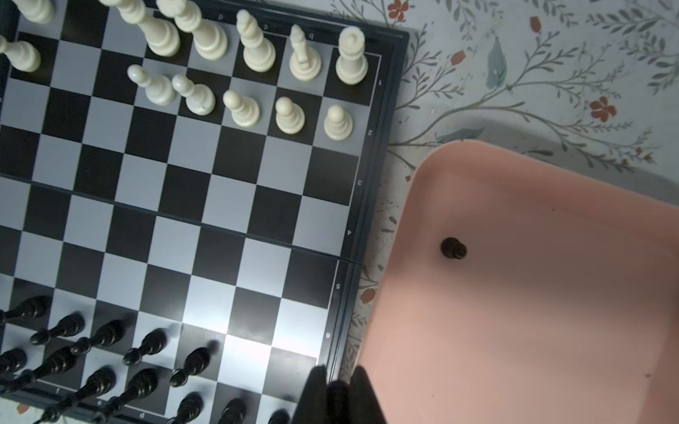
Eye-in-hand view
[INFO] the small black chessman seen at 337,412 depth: 8.2 centimeters
